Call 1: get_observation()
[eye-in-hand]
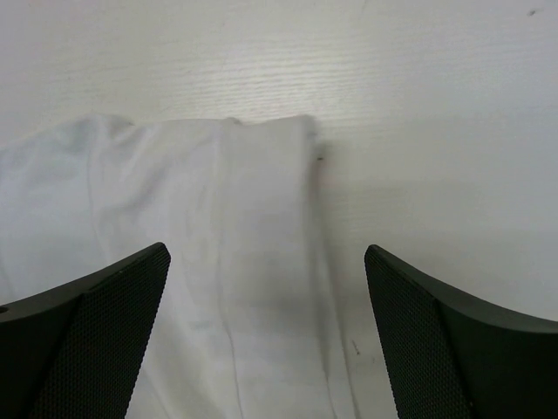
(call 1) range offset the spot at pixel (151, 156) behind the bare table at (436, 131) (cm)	3.9
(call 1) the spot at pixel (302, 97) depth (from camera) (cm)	24.5
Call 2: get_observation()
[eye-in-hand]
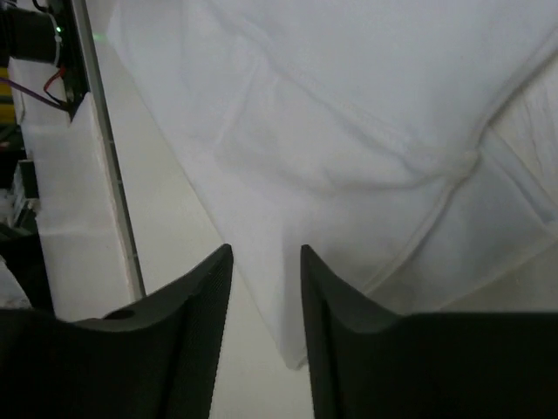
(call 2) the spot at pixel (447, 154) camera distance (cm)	13.1
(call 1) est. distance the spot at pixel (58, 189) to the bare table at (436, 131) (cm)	30.3
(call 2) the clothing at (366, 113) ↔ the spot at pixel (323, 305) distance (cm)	9.9
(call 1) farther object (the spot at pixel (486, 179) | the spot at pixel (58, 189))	spot at pixel (58, 189)
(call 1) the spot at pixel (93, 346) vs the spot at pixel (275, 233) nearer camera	spot at pixel (93, 346)
